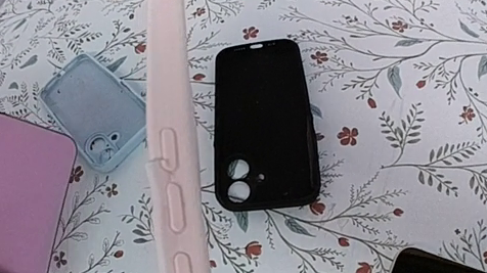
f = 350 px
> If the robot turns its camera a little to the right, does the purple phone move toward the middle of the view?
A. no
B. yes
A.
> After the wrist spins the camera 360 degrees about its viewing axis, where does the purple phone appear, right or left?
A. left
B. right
A.
